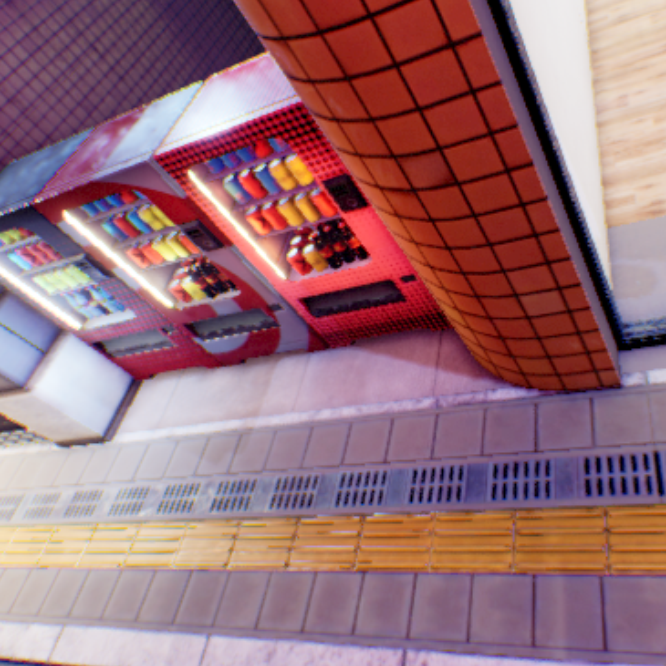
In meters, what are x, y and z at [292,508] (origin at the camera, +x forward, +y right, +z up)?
(4.23, -0.23, -1.17)

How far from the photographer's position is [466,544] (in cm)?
336

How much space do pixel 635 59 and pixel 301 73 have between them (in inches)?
174

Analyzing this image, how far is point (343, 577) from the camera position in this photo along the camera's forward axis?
12.1 ft

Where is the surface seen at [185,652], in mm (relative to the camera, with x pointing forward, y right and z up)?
(4046, -861, -1953)

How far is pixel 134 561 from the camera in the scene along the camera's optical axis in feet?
15.6

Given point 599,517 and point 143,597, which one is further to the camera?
point 143,597

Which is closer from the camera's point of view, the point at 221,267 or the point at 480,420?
the point at 480,420

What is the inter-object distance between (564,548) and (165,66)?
684cm

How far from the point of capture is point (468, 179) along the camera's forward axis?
2.37m

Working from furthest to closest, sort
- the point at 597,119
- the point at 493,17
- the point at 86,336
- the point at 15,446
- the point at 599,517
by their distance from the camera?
the point at 15,446
the point at 86,336
the point at 597,119
the point at 599,517
the point at 493,17

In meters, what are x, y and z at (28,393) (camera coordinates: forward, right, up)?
(5.38, -2.43, -0.45)

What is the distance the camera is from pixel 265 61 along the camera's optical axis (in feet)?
12.3

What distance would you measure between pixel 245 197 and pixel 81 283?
2.03 m

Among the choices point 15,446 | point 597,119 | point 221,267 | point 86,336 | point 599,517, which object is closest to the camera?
point 599,517

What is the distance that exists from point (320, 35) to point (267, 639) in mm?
3350

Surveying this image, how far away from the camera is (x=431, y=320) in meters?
4.30

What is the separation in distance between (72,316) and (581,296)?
4502 millimetres

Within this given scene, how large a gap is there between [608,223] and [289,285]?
2451mm

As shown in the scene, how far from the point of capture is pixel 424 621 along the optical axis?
327 centimetres

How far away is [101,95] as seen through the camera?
21.1 feet

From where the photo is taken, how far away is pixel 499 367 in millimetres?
3665
